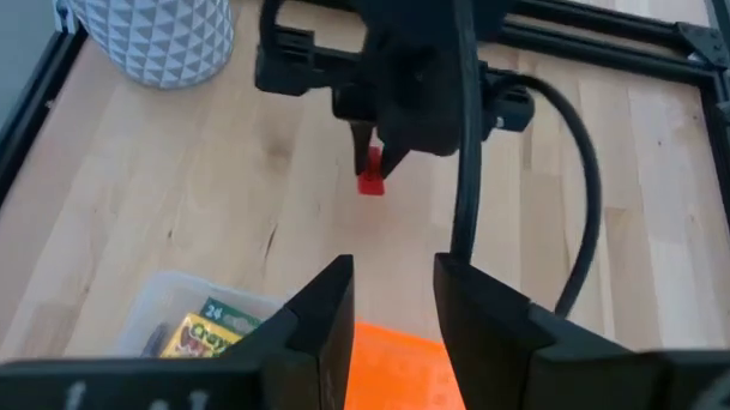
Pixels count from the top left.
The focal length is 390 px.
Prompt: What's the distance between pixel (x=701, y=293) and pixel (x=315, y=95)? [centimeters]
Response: 44.3 centimeters

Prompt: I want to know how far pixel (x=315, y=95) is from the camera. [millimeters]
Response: 410 millimeters

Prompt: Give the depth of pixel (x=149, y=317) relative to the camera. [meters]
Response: 0.314 meters

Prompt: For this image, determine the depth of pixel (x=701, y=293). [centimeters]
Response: 39.0 centimeters

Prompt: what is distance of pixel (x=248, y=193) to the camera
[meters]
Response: 0.364 meters

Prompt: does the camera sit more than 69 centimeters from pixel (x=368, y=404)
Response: nope

